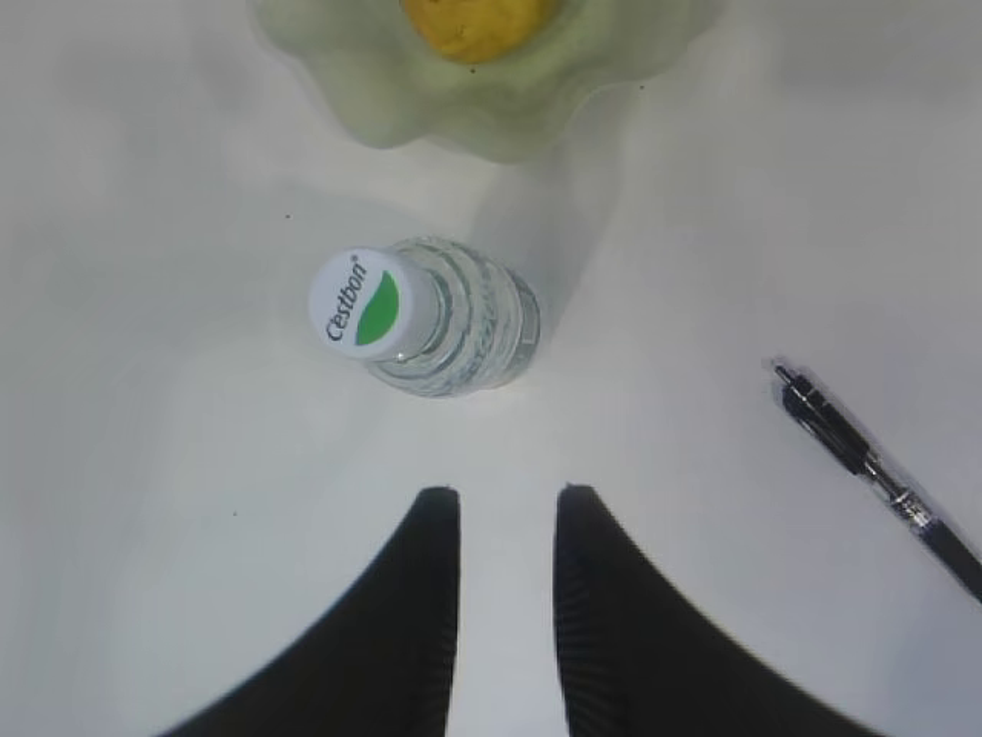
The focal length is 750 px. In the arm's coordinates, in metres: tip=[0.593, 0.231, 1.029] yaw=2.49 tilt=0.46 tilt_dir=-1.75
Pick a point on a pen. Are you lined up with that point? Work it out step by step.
Pen: at (803, 399)
Going straight down, the gripper lands at: (609, 428)
Offset right in the image ≈ 0.086 m
Offset up in the image ≈ 0.015 m
Image right, in the arm's axes = (cos(yaw), sin(yaw)) = (cos(2.49), sin(2.49)) = (-0.795, 0.606)
Image up, in the arm's axes = (-sin(yaw), cos(yaw)) = (-0.606, -0.795)
Move = offset right × image right + offset up × image up = 0.086 × (-0.795, 0.606) + 0.015 × (-0.606, -0.795) = (-0.077, 0.040) m
Goal = tip + move = (0.593, 0.231) + (-0.077, 0.040) = (0.516, 0.271) m
Length of the move = √((-0.077)² + 0.040²) = 0.087 m
Lined up (within 0.02 m)? 0.087 ≥ 0.02, so no
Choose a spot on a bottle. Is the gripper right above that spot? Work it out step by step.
Bottle: at (438, 318)
Going straight down, the gripper lands at: (609, 428)
Offset right in the image ≈ -0.040 m
Offset up in the image ≈ 0.042 m
Image right, in the arm's axes = (cos(yaw), sin(yaw)) = (cos(2.49), sin(2.49)) = (-0.795, 0.606)
Image up, in the arm's axes = (-sin(yaw), cos(yaw)) = (-0.606, -0.795)
Move = offset right × image right + offset up × image up = -0.040 × (-0.795, 0.606) + 0.042 × (-0.606, -0.795) = (0.006, -0.058) m
Goal = tip + move = (0.593, 0.231) + (0.006, -0.058) = (0.599, 0.173) m
Length of the move = √(0.006² + (-0.058)²) = 0.058 m
Lined up (within 0.02 m)? 0.058 ≥ 0.02, so no
